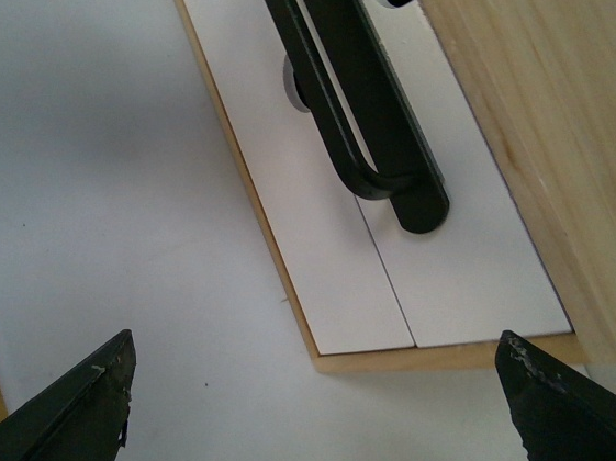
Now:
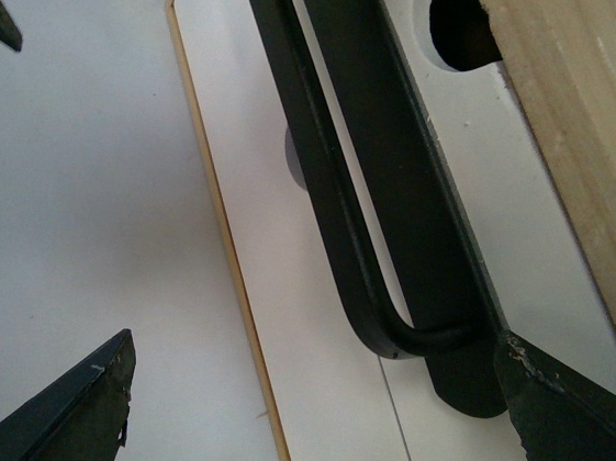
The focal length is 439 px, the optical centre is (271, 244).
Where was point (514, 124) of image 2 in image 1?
[429, 37]
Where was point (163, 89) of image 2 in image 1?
[173, 50]
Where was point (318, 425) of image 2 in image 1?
[328, 289]
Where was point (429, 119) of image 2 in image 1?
[381, 42]
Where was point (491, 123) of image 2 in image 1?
[417, 39]
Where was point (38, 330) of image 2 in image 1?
[108, 245]
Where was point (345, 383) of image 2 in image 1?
[343, 248]
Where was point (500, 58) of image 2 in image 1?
out of view
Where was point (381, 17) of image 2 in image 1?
out of view
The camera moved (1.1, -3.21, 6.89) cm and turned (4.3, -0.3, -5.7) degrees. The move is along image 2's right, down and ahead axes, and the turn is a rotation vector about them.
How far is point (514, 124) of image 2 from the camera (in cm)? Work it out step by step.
Same point in image 1: (429, 37)
Lens distortion: small
With the camera's turn undone = (429, 37) rotated by (-4.3, 0.3, 5.7) degrees = (444, 92)
Shift in x = 444 − 514 = -70 px
Pixels from centre = 444 − 271 = 173 px
Depth = (focal length × move right − pixels from centre × move ahead) / shift = (439 × 1.1 − 173 × 6.89) / (-70) = (482.9 − 1191.97) / (-70) = -709.07 / (-70) = 10.1 cm
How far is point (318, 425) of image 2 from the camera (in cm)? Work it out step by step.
Same point in image 1: (328, 289)
Lens distortion: small
With the camera's turn undone = (328, 289) rotated by (-4.3, 0.3, 5.7) degrees = (325, 328)
Shift in y = 328 − 425 = -97 px
Pixels from centre = 328 − 244 = 84 px
Depth = (focal length × move down − pixels from centre × move ahead) / shift = (439 × (-3.21) − 84 × 6.89) / (-97) = (-1409.19 − 578.76) / (-97) = -1987.95 / (-97) = 20.5 cm
